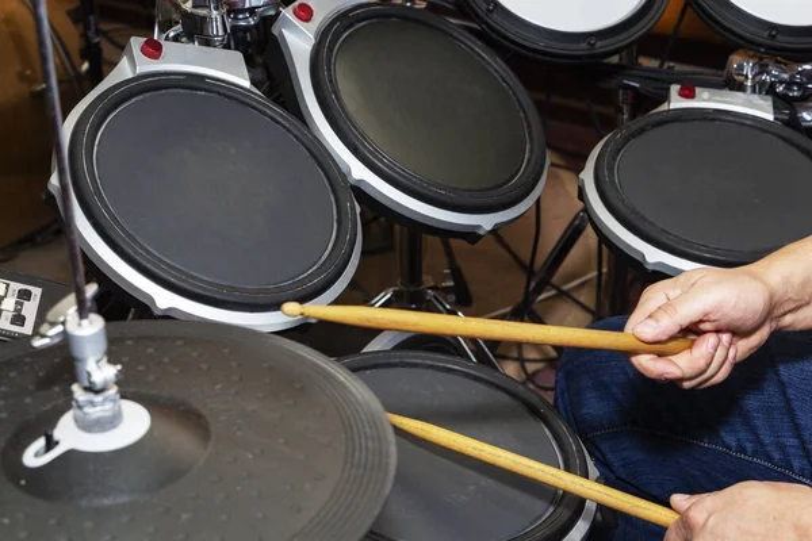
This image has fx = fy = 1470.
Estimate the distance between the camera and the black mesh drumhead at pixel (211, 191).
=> In camera coordinates, the black mesh drumhead at pixel (211, 191) has a depth of 4.2 feet.
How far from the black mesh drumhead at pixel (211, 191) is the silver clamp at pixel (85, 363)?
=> The direct distance between the silver clamp at pixel (85, 363) and the black mesh drumhead at pixel (211, 191) works out to 1.2 feet.
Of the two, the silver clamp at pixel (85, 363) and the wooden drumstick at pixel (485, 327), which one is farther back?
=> Of the silver clamp at pixel (85, 363) and the wooden drumstick at pixel (485, 327), the one farther from the camera is the wooden drumstick.
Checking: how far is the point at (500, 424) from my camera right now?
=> In camera coordinates, the point at (500, 424) has a depth of 4.1 feet.
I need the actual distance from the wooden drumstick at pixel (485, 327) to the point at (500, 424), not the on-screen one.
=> The distance of the wooden drumstick at pixel (485, 327) from the point at (500, 424) is about 0.7 feet.
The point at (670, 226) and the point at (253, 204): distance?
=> Measured point to point, the point at (670, 226) and the point at (253, 204) are 1.3 feet apart.
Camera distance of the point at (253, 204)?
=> The point at (253, 204) lies at roughly 4.2 feet from the camera.
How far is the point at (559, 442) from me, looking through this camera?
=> The depth of the point at (559, 442) is 4.0 feet.
